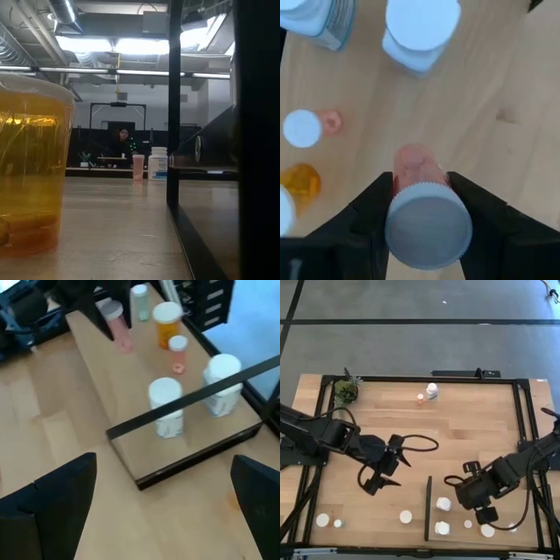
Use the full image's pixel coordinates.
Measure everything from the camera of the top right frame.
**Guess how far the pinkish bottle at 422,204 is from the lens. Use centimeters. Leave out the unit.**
7.3

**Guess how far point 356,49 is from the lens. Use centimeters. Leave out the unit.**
21.8

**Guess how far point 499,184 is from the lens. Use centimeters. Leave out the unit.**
28.4

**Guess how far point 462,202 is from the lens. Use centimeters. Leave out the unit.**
8.2

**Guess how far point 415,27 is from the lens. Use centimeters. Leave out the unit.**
13.6

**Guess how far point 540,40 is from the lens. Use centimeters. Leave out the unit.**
26.1

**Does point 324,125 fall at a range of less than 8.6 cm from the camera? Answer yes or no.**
No.

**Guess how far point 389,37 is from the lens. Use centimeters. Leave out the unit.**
14.3

